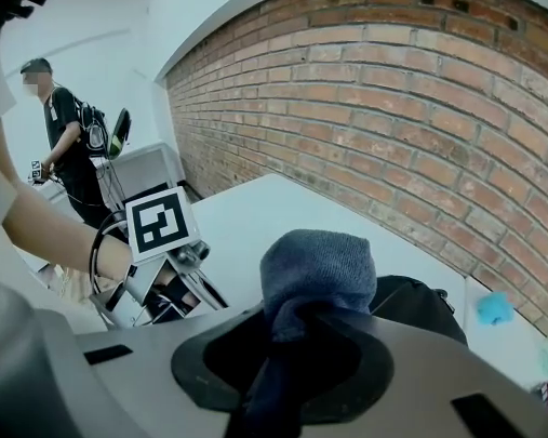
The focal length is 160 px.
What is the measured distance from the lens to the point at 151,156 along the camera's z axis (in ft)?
5.680

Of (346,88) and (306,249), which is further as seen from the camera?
(346,88)

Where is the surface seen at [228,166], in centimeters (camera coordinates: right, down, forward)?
(-30.1, -34.9, 103.1)

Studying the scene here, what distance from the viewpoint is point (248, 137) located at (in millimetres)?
763

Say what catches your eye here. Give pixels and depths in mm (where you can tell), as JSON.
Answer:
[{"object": "dark blue cloth", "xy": [316, 266], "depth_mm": 89}, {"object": "person", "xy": [66, 143]}]

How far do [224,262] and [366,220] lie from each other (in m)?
0.439

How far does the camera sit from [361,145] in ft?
1.316

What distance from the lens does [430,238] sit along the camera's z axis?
0.341 m

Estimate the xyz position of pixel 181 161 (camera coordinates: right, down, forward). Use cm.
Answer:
(-129.0, -79.0, 203.4)

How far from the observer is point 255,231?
1.437ft

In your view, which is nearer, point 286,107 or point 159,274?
point 159,274

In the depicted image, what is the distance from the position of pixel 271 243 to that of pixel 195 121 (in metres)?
1.330

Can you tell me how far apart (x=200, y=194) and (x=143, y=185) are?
0.877 meters

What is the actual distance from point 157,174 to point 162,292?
235.3cm

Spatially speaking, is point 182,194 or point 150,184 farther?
point 150,184

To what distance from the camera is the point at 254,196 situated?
57.4 centimetres

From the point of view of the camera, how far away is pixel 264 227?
45.2cm

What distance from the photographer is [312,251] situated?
0.094 metres
